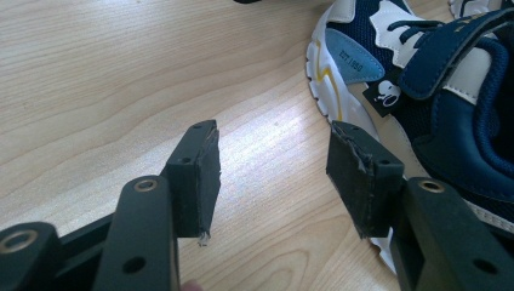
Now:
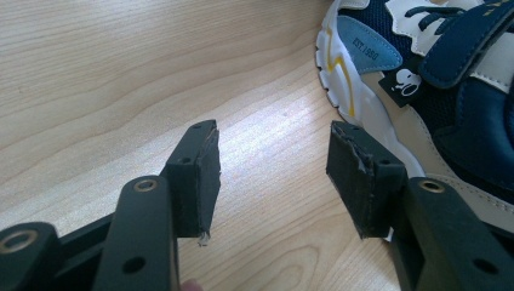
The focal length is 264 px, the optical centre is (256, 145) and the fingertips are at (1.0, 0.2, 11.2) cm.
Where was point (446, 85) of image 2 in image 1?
[421, 97]
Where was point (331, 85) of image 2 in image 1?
[320, 95]
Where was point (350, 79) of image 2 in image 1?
[338, 89]
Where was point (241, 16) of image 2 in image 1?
[234, 30]
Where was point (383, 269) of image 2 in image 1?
[371, 272]
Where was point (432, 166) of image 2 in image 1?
[413, 172]
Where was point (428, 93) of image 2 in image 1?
[407, 104]
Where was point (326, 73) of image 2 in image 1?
[316, 83]
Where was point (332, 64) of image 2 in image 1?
[321, 75]
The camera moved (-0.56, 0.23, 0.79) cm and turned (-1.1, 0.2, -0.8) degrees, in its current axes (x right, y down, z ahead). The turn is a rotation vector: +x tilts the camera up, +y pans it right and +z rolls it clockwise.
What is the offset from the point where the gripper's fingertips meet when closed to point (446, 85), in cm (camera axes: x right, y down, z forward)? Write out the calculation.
Same point in image 1: (421, 97)
Lens distortion: small
With the camera's turn undone = (421, 97) rotated by (1.1, -0.2, 0.8) degrees = (421, 94)
Parallax in x = 421 − 446 = -25 px
Pixels from centre = 421 − 256 = 165 px
Depth = (focal length × move right − pixels from centre × move ahead) / parallax = (264 × (-0.56) − 165 × 0.79) / (-25) = (-147.84 − 130.35) / (-25) = -278.19 / (-25) = 11.1 cm
Right of the camera = (x − centre x) × depth / focal length = (446 − 256) × 11.1 / 264 = 8.0 cm
Down from the camera = (y − centre y) × depth / focal length = (85 − 145) × 11.1 / 264 = -2.5 cm
From the fingertips = (right, down, depth) − fingertips = (8.0, -2.5, 11.1) − (1.0, 0.2, 11.2) = (7.0, -2.7, -0.1) cm
Between the fingers? no
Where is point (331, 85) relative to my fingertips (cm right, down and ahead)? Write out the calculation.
Same point in image 1: (320, 95)
Lens distortion: small
With the camera's turn undone = (320, 95) rotated by (1.1, -0.2, 0.8) degrees = (320, 91)
Parallax in x = 320 − 331 = -11 px
Pixels from centre = 320 − 256 = 64 px
Depth = (focal length × move right − pixels from centre × move ahead) / parallax = (264 × (-0.56) − 64 × 0.79) / (-11) = (-147.84 − 50.56) / (-11) = -198.4 / (-11) = 18.0 cm
Right of the camera = (x − centre x) × depth / focal length = (331 − 256) × 18.0 / 264 = 5.1 cm
Down from the camera = (y − centre y) × depth / focal length = (85 − 145) × 18.0 / 264 = -4.1 cm
From the fingertips = (right, down, depth) − fingertips = (5.1, -4.1, 18.0) − (1.0, 0.2, 11.2) = (4.1, -4.3, 6.8) cm
Between the fingers? no
